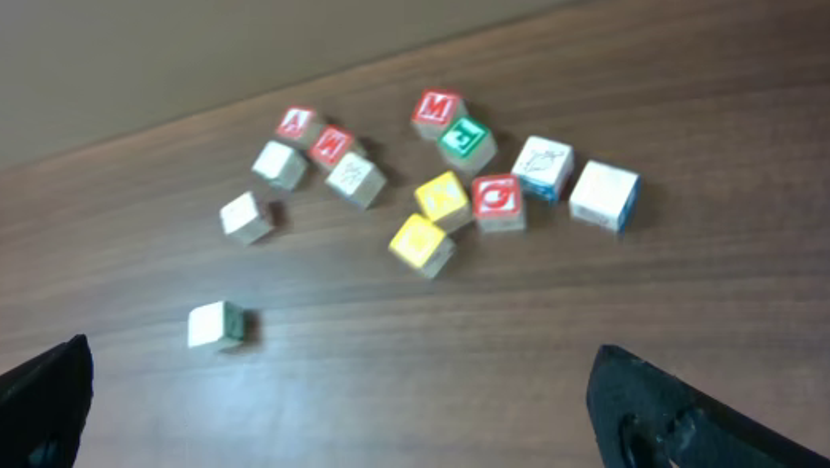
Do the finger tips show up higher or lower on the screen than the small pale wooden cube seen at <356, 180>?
Lower.
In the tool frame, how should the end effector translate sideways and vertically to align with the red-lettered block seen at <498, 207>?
Right by 105 mm; down by 90 mm.
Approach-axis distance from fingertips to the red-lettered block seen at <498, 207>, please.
238 mm.
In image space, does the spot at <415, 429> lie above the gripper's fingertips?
No.
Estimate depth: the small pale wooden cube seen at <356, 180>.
406 mm.
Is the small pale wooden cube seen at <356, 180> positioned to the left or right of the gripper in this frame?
Right.
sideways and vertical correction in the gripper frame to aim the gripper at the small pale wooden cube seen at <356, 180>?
Right by 11 mm; down by 98 mm.
